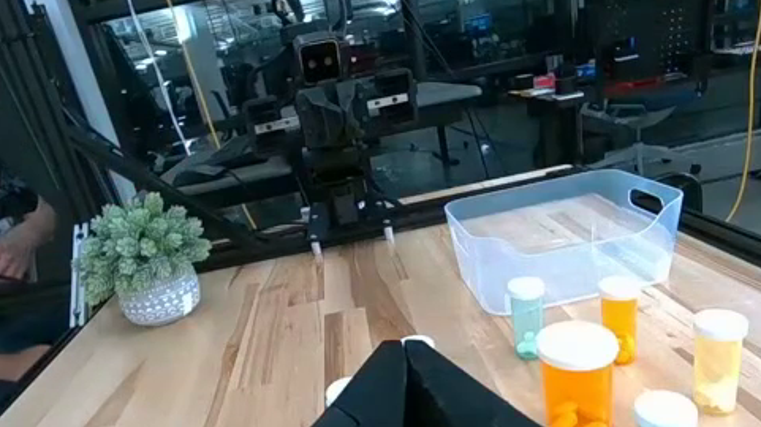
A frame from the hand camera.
lateral correction for the large white cap at (720, 324): Right.
the large white cap at (720, 324) depth along approach from fingertips: 16.9 cm.
